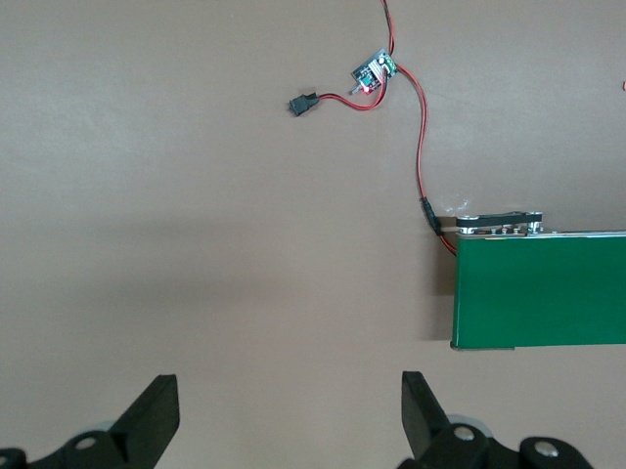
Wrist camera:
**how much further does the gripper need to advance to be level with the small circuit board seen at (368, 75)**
0.348 meters.

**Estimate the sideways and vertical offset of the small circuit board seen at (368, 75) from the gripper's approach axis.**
The gripper should go 0.077 meters to the right and 0.244 meters up.

